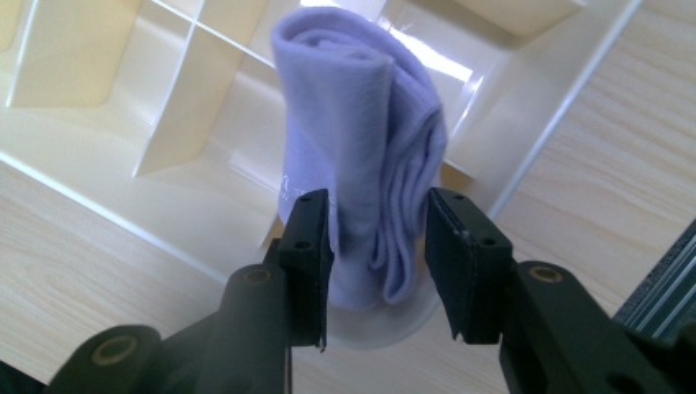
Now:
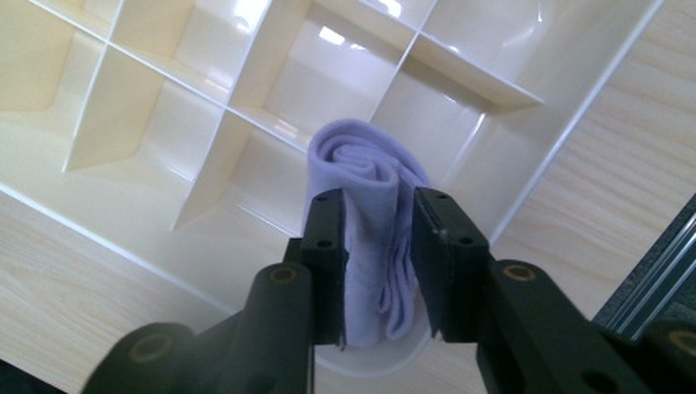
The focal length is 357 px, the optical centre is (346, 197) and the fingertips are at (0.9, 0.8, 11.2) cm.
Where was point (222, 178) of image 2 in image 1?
[200, 125]
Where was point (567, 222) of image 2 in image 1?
[600, 178]
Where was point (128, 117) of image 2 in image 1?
[92, 54]
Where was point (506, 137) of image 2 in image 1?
[525, 75]
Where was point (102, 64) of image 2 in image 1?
out of view
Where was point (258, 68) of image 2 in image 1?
out of view
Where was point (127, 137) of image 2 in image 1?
[92, 79]
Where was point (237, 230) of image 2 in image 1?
[220, 188]
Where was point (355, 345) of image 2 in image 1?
[344, 308]
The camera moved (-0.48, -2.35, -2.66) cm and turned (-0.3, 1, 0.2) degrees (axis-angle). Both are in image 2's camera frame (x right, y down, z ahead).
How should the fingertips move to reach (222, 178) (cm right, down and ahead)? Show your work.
Same point in image 1: (200, 125)
Lens distortion: small
Corrected for the turn = (200, 125) rotated by (0.3, -1, -0.2) degrees = (192, 123)
Disparity in y = 123 - 178 = -55 px
Pixels from centre = 123 - 197 = -74 px
Depth = (focal length × move down - pixels from centre × move ahead) / disparity = (357 × (-2.35) - (-74) × (-2.66)) / (-55) = (-838.95 - 196.84) / (-55) = -1035.79 / (-55) = 18.8 cm
Right of the camera = (x - centre x) × depth / focal length = (222 - 346) × 18.8 / 357 = -6.5 cm
Down from the camera = (y - centre y) × depth / focal length = (178 - 197) × 18.8 / 357 = -1.0 cm
From the fingertips = (right, down, depth) - fingertips = (-6.5, -1.0, 18.8) - (0.9, 0.8, 11.2) = (-7.4, -1.8, 7.6) cm
If I closed now, would that point be between the fingertips? no
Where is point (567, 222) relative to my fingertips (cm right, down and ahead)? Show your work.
Same point in image 1: (600, 178)
Lens distortion: small
Corrected for the turn = (600, 178) rotated by (0.3, -1, -0.2) degrees = (591, 176)
Disparity in y = 176 - 222 = -46 px
Pixels from centre = 176 - 197 = -21 px
Depth = (focal length × move down - pixels from centre × move ahead) / disparity = (357 × (-2.35) - (-21) × (-2.66)) / (-46) = (-838.95 - 55.86) / (-46) = -894.81 / (-46) = 19.5 cm
Right of the camera = (x - centre x) × depth / focal length = (567 - 346) × 19.5 / 357 = 12.1 cm
Down from the camera = (y - centre y) × depth / focal length = (222 - 197) × 19.5 / 357 = 1.4 cm
From the fingertips = (right, down, depth) - fingertips = (12.1, 1.4, 19.5) - (0.9, 0.8, 11.2) = (11.2, 0.6, 8.3) cm
If I closed now, would that point be between the fingertips? no
